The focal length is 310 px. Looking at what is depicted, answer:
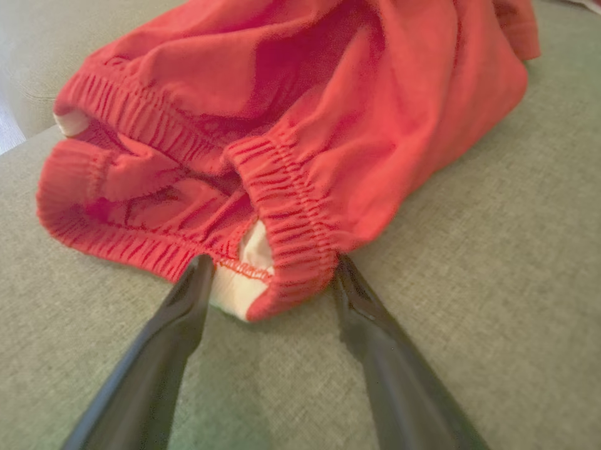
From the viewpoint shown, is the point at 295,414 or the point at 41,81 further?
the point at 41,81

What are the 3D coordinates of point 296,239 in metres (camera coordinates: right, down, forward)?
(-0.001, 0.004, 0.090)

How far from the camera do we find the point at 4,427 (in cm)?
8.0

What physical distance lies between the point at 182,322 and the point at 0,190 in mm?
177

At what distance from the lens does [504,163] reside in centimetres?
13.4

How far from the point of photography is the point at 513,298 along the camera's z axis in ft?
0.326

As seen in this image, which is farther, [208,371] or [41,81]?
[41,81]

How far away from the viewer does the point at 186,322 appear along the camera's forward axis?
74 millimetres

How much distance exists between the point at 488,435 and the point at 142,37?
167 millimetres

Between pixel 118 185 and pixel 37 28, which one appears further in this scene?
pixel 37 28

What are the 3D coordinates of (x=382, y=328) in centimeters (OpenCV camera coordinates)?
(2.0, 2.6, 7.7)

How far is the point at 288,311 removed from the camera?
0.097 m

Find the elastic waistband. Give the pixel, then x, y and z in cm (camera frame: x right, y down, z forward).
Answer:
(295,212), at (-0.2, -0.4, 9.1)

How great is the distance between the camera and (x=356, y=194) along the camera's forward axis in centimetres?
9.9

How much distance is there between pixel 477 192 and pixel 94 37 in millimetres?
499

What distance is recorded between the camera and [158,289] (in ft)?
0.351

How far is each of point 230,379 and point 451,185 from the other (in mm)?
109

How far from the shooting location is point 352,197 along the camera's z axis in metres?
0.098
